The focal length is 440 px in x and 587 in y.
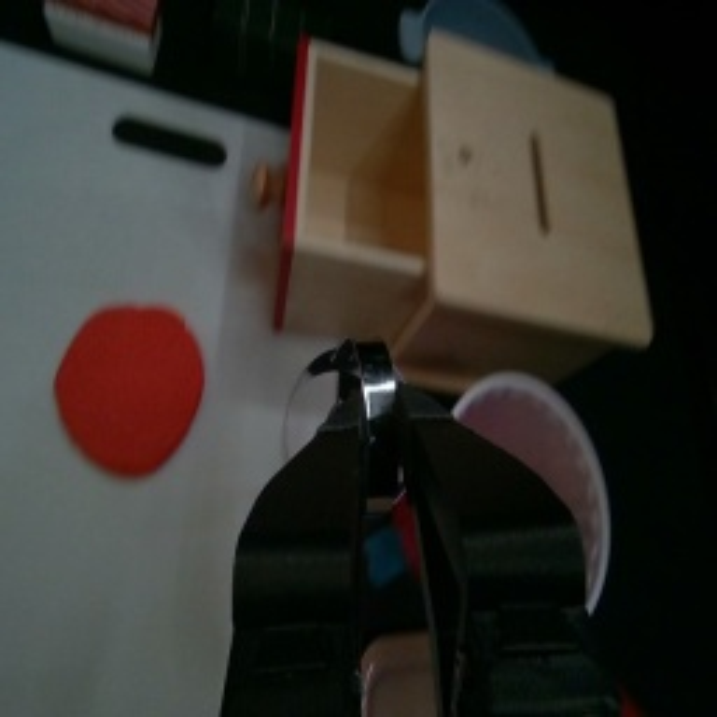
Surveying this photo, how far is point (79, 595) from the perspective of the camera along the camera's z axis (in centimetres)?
23.6

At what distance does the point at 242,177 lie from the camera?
1.116 ft

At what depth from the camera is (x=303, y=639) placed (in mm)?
70

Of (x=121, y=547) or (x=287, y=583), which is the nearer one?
(x=287, y=583)

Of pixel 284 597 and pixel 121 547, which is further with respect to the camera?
pixel 121 547

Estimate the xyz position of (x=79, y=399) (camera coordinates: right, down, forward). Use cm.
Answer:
(-16.5, 1.8, 26.0)

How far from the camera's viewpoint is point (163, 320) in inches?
11.29

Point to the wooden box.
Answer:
(474, 197)

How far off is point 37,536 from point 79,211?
0.160 m

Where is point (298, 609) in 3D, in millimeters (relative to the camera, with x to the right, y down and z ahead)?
(-9, 30, 71)

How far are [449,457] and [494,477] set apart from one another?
0.036ft

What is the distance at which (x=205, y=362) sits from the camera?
11.31 inches

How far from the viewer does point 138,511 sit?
254mm

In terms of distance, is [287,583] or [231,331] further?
[231,331]

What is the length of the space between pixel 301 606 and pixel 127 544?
221 millimetres

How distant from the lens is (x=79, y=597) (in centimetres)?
23.6

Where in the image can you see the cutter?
(337,373)

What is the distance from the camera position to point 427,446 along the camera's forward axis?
99 millimetres

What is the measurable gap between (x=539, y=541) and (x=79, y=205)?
331 millimetres
